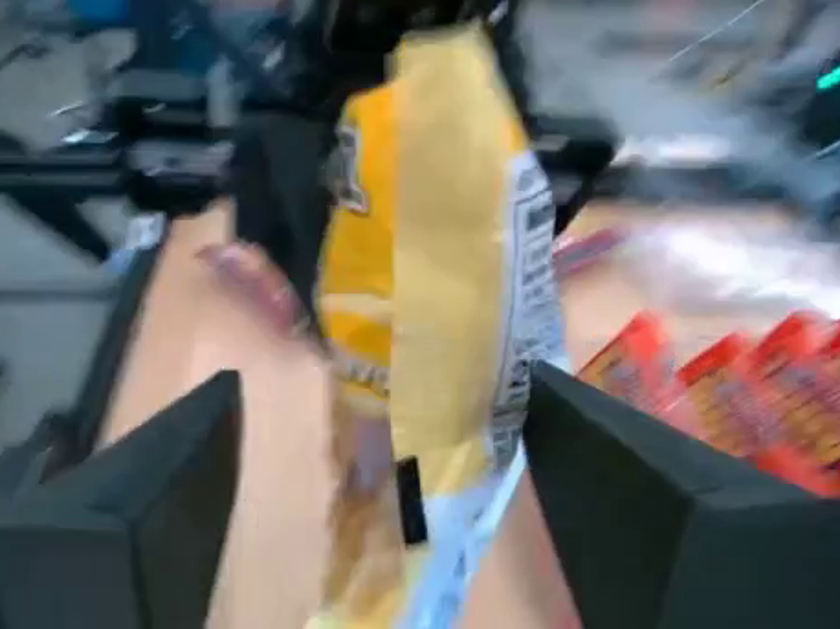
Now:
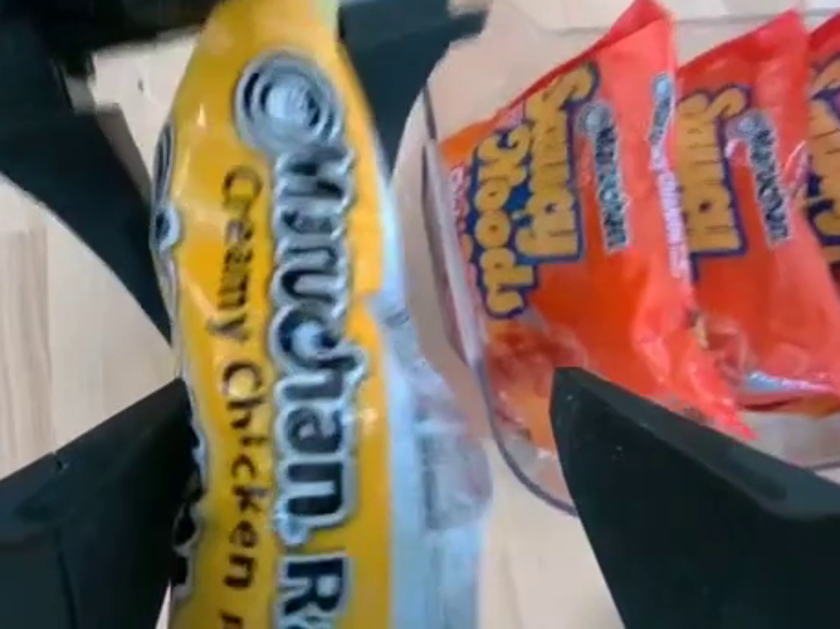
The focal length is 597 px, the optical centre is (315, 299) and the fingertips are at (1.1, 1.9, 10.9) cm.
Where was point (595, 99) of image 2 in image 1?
[625, 359]
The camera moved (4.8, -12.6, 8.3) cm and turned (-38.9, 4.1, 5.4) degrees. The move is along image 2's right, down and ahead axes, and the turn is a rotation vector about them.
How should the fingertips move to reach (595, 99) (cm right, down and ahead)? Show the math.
Same point in image 1: (625, 359)
Lens distortion: small
Corrected for the turn = (625, 359) rotated by (38.9, -4.1, -5.4) degrees = (611, -121)
Parallax in y = -121 - 99 = -220 px
Pixels from centre = -121 - 299 = -420 px
Depth = (focal length · move down - pixels from centre · move ahead) / parallax = (597 · (-12.6) - (-420) · 8.3) / (-220) = (-7522.2 - (-3486)) / (-220) = -4036.2 / (-220) = 18.3 cm
Right of the camera = (x - centre x) · depth / focal length = (595 - 315) · 18.3 / 597 = 8.6 cm
Down from the camera = (y - centre y) · depth / focal length = (99 - 299) · 18.3 / 597 = -6.1 cm
From the fingertips = (right, down, depth) - fingertips = (8.6, -6.1, 18.3) - (1.1, 1.9, 10.9) = (7.5, -8.0, 7.4) cm
Is that point where the fingertips would close? no
